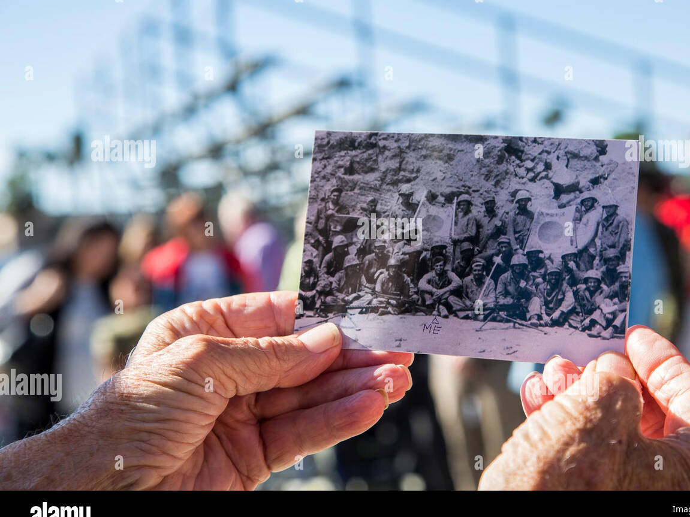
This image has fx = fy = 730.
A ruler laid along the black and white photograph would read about 0.150 m.
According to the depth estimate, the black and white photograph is 0.334 m from the camera.
